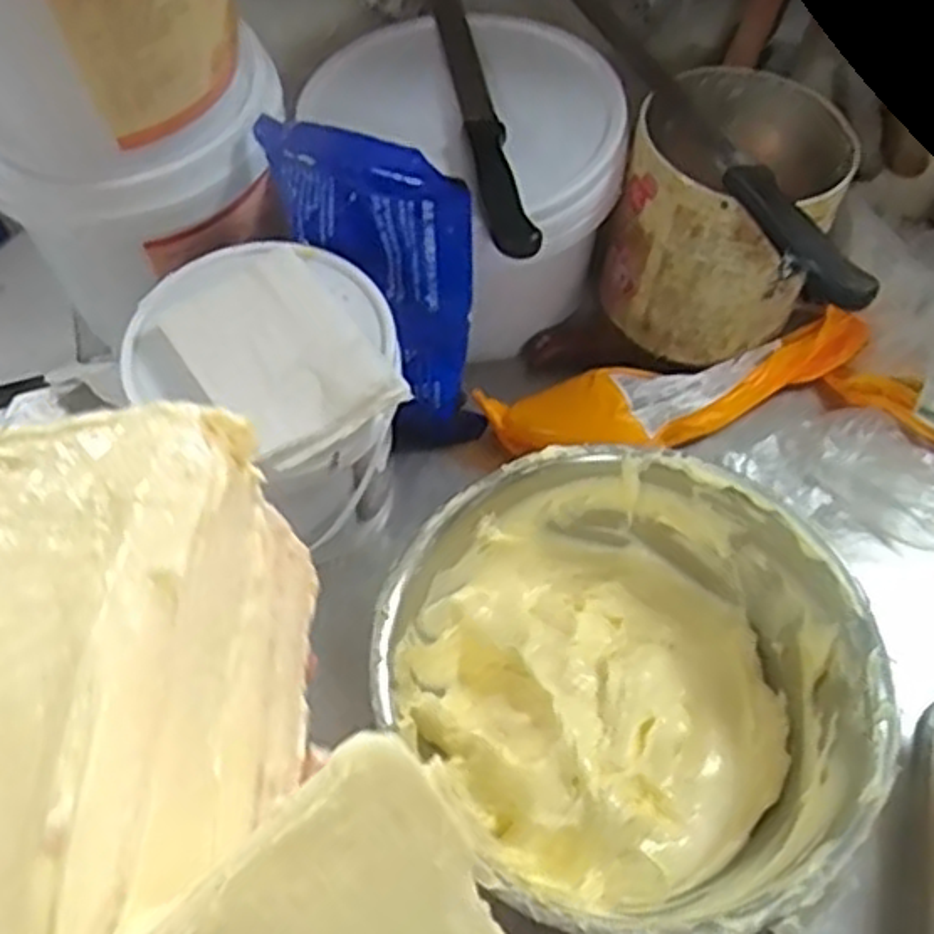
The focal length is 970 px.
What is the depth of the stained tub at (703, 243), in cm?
70.0
